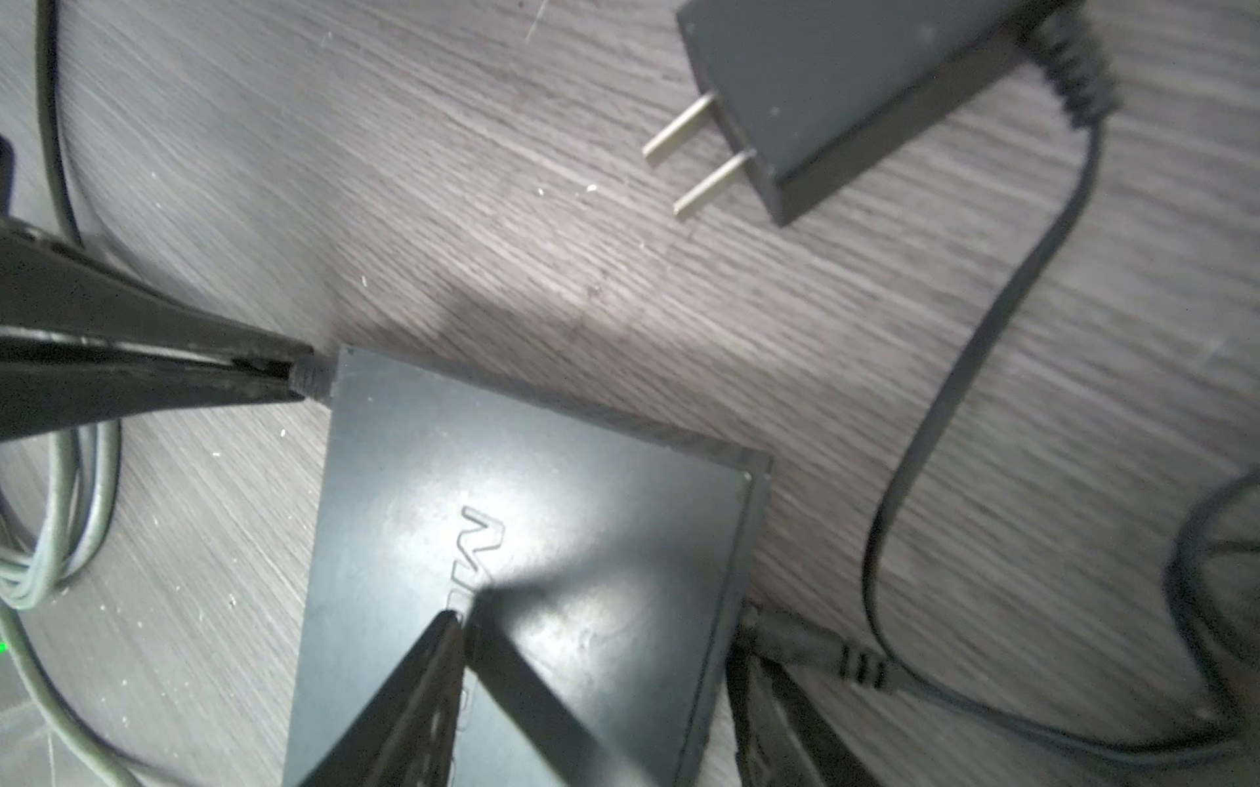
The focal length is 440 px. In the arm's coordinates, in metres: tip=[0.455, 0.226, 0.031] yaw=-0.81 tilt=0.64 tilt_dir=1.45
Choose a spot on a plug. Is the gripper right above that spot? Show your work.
Plug: at (824, 80)
Where the gripper would land: (598, 648)
Error right in the picture ≈ 0.044 m
Error up in the picture ≈ 0.094 m
Picture right, in the arm's axes = (cos(yaw), sin(yaw)) = (cos(-0.81), sin(-0.81)) = (0.689, -0.724)
Picture up, in the arm's axes = (-sin(yaw), cos(yaw)) = (0.724, 0.689)
Move = error right * picture right + error up * picture up = 0.044 * (0.689, -0.724) + 0.094 * (0.724, 0.689) = (0.098, 0.033) m
Target = tip + move = (0.455, 0.226) + (0.098, 0.033) = (0.553, 0.259) m
Distance to move = sqrt(0.098^2 + 0.033^2) = 0.103 m
Lined up (within 0.02 m)? 0.103 >= 0.02, so no
